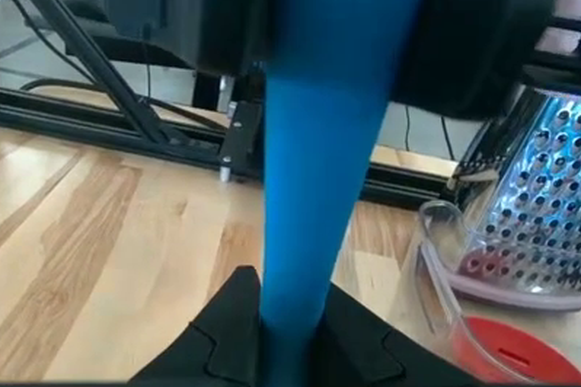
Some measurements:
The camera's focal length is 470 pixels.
- With the least rotation, the arm should get the metal grater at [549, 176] off the edge of the image. Should the camera yaw right or left? Format: JSON
- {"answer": "left"}
- If the metal grater were removed, would the number of items to the right of the gripper, from the camera's view, go down? Format: JSON
- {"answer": "yes"}
